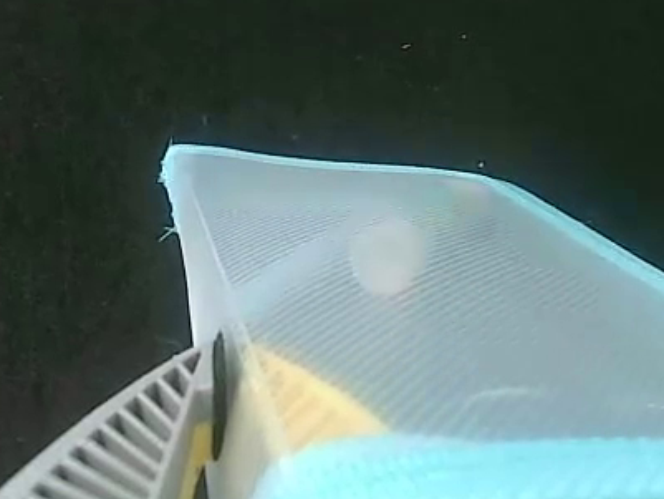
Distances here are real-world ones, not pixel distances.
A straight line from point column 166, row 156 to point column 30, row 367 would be 103 mm long.
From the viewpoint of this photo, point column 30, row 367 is 296 mm away.
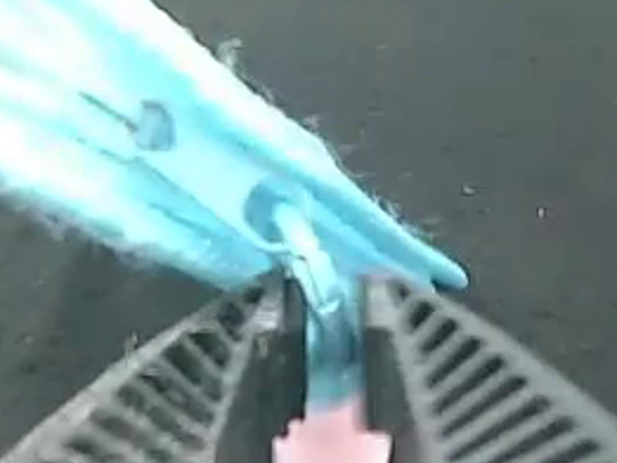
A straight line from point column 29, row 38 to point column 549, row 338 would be 188 mm long.
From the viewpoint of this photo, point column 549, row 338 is 284 mm away.
